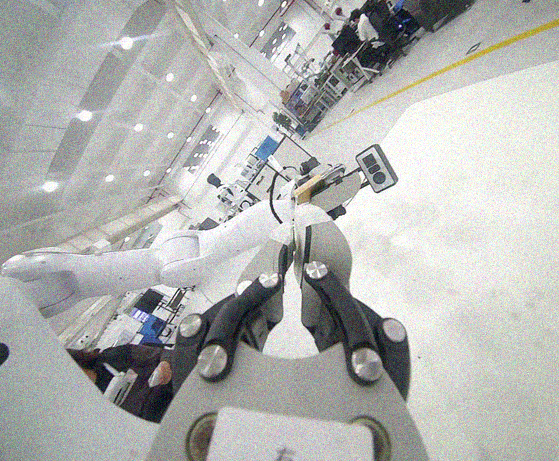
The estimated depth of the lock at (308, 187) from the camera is 0.7 feet.
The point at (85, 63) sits 7.7 feet from the camera.
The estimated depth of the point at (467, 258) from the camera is 0.8 feet.
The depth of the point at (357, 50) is 11.0 feet.
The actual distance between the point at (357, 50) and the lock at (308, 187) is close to 14.1 feet.
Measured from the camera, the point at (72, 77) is 7.6 feet away.
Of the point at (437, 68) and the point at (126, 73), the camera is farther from the point at (126, 73).
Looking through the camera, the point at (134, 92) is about 10.9 feet away.
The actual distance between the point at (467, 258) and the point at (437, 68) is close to 9.0 feet.
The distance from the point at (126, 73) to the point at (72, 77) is 2.8 feet.
